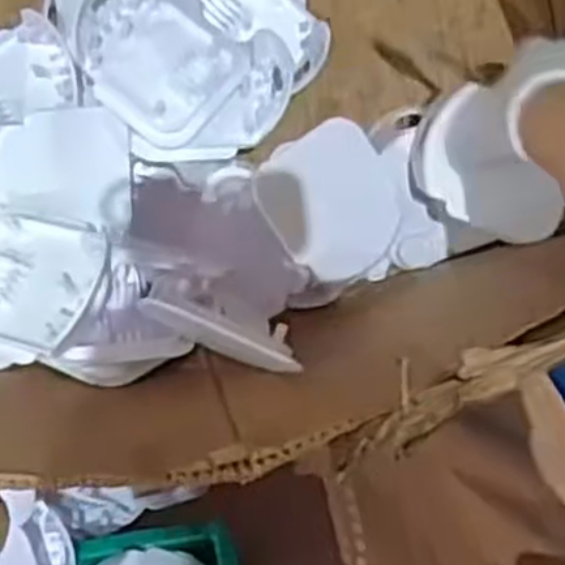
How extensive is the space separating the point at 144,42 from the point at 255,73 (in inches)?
2.90

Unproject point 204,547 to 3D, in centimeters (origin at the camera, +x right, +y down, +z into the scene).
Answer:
(-6.1, 20.5, 75.7)

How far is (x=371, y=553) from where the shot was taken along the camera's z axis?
2.741ft

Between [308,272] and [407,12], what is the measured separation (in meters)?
0.202

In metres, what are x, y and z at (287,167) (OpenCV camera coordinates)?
(0.003, -0.071, 0.597)

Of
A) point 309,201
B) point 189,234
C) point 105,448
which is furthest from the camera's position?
point 189,234

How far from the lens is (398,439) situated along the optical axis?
17.83 inches

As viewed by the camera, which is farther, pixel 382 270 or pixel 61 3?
pixel 382 270

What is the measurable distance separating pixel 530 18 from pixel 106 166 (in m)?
0.313

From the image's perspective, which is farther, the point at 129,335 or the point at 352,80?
the point at 352,80

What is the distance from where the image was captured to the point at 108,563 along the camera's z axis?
2.426ft

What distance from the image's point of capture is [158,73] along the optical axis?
1.974 feet

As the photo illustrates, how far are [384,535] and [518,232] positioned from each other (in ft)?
1.105

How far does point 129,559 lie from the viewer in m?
0.737

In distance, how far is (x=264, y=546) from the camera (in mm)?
818

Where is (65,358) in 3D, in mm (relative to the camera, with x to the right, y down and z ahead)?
(-119, 42, 527)

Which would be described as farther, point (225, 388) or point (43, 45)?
point (43, 45)

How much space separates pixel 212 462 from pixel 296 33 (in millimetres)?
324

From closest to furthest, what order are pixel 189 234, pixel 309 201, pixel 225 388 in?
pixel 225 388
pixel 309 201
pixel 189 234

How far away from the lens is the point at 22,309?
0.534m

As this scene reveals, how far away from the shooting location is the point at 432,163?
60.8 centimetres

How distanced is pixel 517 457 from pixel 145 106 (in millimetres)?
465

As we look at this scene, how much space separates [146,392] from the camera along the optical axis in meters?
0.551
